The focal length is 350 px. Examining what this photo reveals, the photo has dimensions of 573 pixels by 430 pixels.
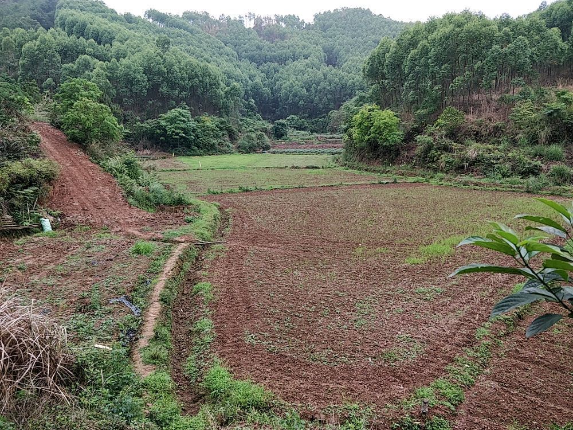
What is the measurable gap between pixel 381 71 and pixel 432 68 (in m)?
7.54

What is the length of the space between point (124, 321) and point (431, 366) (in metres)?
4.02

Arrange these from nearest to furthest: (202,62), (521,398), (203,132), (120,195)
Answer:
(521,398), (120,195), (203,132), (202,62)

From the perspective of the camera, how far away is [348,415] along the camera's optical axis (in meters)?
3.40

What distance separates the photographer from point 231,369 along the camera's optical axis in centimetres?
408

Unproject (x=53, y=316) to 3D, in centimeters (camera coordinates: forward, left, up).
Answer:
(476, 316, -137)

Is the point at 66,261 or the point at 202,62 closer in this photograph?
the point at 66,261

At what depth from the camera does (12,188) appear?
8695mm

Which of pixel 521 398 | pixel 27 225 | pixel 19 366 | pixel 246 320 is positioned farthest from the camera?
pixel 27 225

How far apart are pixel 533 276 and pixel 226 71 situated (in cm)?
7810

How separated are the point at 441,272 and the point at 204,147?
38241 mm

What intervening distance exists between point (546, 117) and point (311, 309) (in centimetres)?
1827

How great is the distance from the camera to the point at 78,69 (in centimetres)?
4338

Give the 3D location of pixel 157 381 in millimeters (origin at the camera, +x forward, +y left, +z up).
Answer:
(3750, 1371, -1774)

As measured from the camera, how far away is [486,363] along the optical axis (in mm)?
4141

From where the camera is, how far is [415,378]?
12.8ft

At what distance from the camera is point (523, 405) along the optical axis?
3.45 m

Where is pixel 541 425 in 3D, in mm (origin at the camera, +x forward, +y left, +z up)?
(3201, -2323, -1916)

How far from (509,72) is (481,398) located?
2502 centimetres

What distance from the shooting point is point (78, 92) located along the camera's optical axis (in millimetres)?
16156

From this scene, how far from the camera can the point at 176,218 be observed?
11.0 metres

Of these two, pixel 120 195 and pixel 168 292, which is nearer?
pixel 168 292

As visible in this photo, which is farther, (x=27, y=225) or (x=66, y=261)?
(x=27, y=225)
